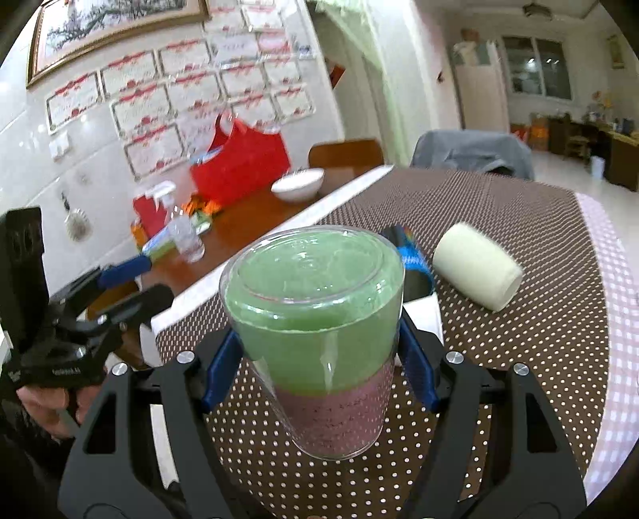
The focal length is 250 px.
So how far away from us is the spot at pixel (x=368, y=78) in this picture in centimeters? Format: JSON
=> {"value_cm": 195.1}
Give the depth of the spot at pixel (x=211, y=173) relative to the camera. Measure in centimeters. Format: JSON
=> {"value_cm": 84.7}
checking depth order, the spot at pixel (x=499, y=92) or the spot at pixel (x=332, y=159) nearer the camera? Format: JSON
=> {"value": "spot at pixel (x=332, y=159)"}
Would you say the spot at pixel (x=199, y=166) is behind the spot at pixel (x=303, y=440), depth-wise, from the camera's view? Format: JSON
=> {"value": true}
